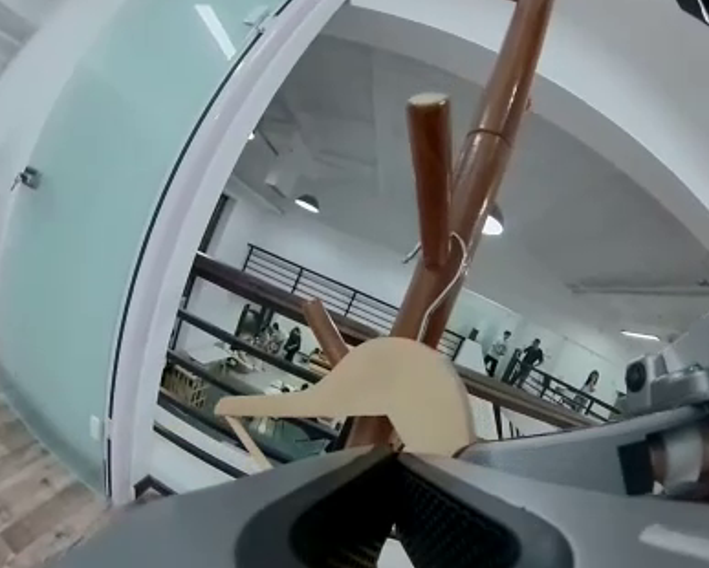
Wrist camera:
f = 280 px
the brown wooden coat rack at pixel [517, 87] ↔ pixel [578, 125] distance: 1.3m.
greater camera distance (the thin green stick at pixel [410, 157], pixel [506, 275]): No thin green stick in view.
